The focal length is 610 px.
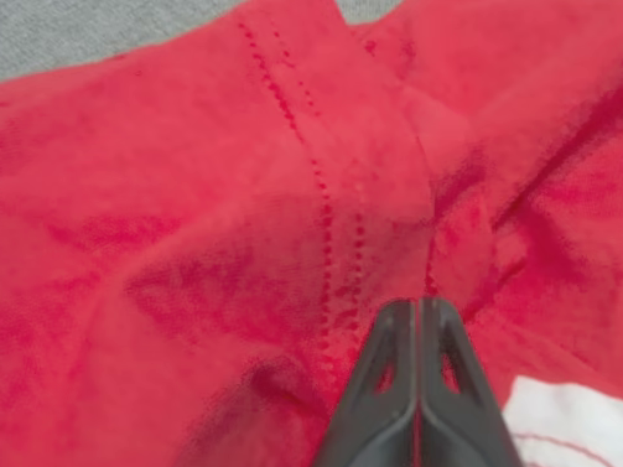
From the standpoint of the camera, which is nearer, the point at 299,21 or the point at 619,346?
the point at 619,346

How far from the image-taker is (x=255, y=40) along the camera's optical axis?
0.380 feet

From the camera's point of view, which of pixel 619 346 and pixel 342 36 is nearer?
pixel 619 346

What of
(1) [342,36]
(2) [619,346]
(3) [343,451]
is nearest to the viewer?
(3) [343,451]

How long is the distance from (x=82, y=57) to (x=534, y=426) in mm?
140

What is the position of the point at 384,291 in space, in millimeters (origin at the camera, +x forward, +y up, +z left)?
(97, -9, -12)

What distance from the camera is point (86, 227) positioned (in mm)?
98

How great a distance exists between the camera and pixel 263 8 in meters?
0.119

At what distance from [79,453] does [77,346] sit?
0.017 m

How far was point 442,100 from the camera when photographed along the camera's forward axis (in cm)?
11.9

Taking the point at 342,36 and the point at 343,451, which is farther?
the point at 342,36

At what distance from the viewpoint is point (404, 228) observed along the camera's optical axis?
96 millimetres

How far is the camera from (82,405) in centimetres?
8.1

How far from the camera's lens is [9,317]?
9.1 cm

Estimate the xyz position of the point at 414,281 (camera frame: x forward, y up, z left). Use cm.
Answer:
(9.9, -0.8, -1.7)

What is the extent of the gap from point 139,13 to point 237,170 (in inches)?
3.66

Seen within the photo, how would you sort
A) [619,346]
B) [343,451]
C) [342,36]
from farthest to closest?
[342,36], [619,346], [343,451]

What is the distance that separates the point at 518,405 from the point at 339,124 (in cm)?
5.4

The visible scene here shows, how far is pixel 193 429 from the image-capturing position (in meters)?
0.079

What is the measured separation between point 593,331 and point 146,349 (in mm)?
72

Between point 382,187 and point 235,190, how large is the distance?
0.023 m

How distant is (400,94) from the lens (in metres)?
0.113

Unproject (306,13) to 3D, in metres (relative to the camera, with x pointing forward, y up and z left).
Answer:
(0.119, 0.041, 0.000)
